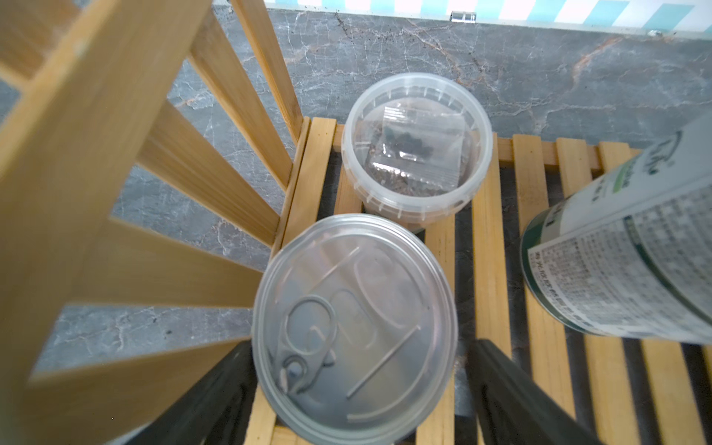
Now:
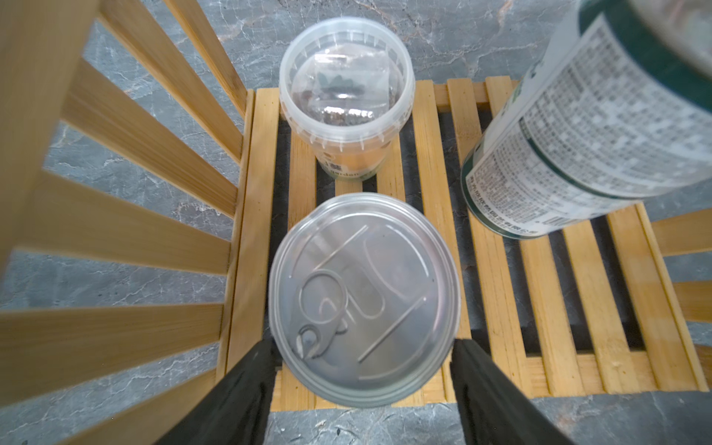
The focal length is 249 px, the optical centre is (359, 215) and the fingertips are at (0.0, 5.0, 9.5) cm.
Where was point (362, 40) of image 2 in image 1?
[436, 97]
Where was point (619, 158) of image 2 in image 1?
out of view
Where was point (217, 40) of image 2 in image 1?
[286, 71]
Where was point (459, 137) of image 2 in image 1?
[521, 199]
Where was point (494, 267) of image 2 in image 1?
[551, 358]
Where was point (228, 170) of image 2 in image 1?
[272, 192]
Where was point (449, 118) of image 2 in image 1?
[510, 175]
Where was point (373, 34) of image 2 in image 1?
[449, 93]
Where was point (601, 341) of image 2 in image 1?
out of view
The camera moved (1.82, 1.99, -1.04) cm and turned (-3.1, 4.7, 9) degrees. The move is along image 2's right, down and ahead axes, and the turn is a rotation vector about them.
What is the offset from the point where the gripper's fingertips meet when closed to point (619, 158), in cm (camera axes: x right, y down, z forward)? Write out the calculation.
In image 1: out of view, so can't triangulate
Depth by eye ≈ 8.1 cm
Right of the camera = (x − centre x) × depth ÷ focal length = (619 − 359) × 8.1 ÷ 249 = 8.5 cm
Down from the camera = (y − centre y) × depth ÷ focal length = (158 − 215) × 8.1 ÷ 249 = -1.9 cm
From the fingertips = (right, down, depth) − fingertips = (8.5, -1.9, 8.1) − (0.0, 5.0, 9.5) = (8.5, -6.9, -1.4) cm
Between the fingers? no
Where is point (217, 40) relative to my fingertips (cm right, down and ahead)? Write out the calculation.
In image 1: (286, 71)
Lens distortion: small
With the camera's turn undone = (286, 71) rotated by (3.1, -4.7, -9) degrees = (236, 63)
Disparity in y = 63 − 40 = 23 px
Pixels from centre = 63 − 215 = -152 px
Depth = (focal length × move down − pixels from centre × move ahead) ÷ disparity = (249 × 1.99 − (-152) × (-1.04)) ÷ 23 = (495.51 − 158.08) ÷ 23 = 337.43 ÷ 23 = 14.7 cm
Right of the camera ≈ -8.5 cm
Down from the camera ≈ -9.7 cm
From the fingertips = (right, down, depth) − fingertips = (-8.5, -9.7, 14.7) − (0.0, 5.0, 9.5) = (-8.5, -14.7, 5.2) cm
Between the fingers? no
